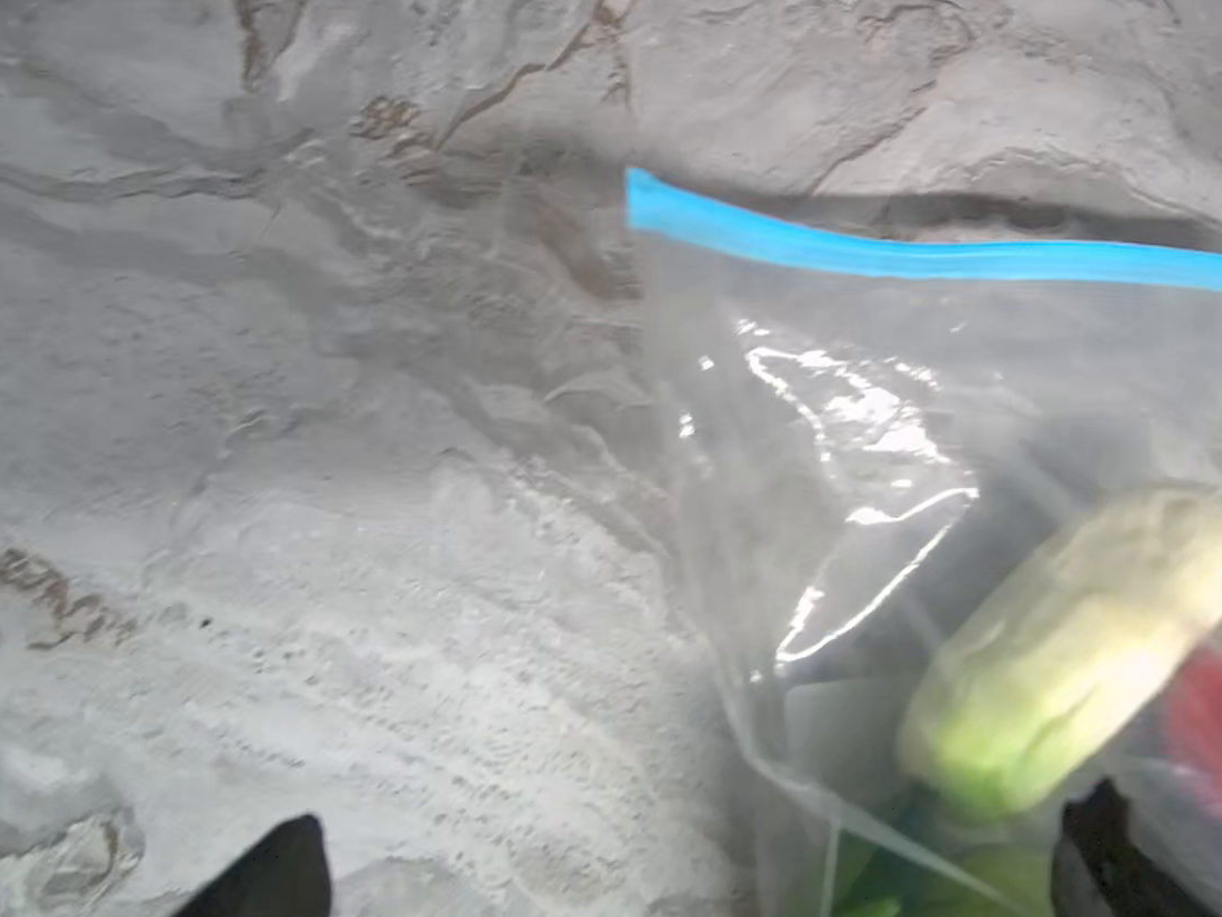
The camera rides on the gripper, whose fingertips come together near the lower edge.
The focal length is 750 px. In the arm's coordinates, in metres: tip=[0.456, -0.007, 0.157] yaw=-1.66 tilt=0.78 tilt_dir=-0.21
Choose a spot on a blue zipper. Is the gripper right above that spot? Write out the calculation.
Blue zipper: pixel (881, 253)
Going straight down, the gripper lands at: (630, 763)
Error right in the image ≈ 0.074 m
Error up in the image ≈ 0.145 m
Image right, in the arm's axes = (cos(yaw), sin(yaw)) = (cos(-1.66), sin(-1.66)) = (-0.089, -0.996)
Image up, in the arm's axes = (-sin(yaw), cos(yaw)) = (0.996, -0.089)
Move = error right · image right + error up · image up = 0.074 · (-0.089, -0.996) + 0.145 · (0.996, -0.089) = (0.138, -0.087) m
Target = tip + move = (0.456, -0.007) + (0.138, -0.087) = (0.594, -0.094) m
Distance to move = √(0.138² + (-0.087)²) = 0.163 m
Lined up (within 0.02 m)? 0.163 ≥ 0.02, so no
